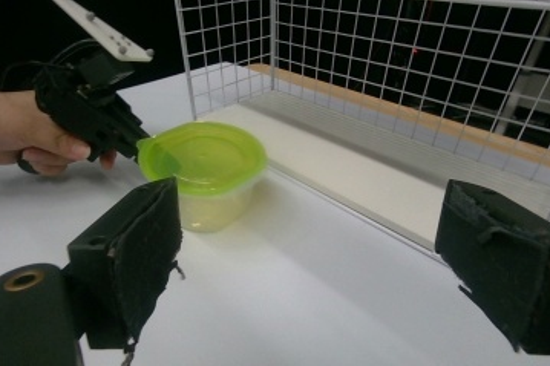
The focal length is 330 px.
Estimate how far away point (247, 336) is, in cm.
22.0
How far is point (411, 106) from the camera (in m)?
0.510
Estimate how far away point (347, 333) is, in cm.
22.2
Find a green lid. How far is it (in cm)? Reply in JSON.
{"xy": [204, 152], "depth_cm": 32.9}
